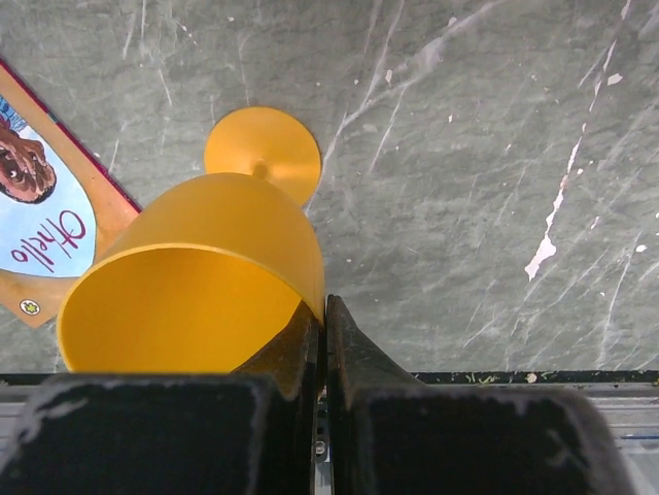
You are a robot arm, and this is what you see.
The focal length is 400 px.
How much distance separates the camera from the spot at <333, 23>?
22.7 cm.
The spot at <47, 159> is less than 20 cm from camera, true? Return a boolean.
False
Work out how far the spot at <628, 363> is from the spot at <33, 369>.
54.0 cm.
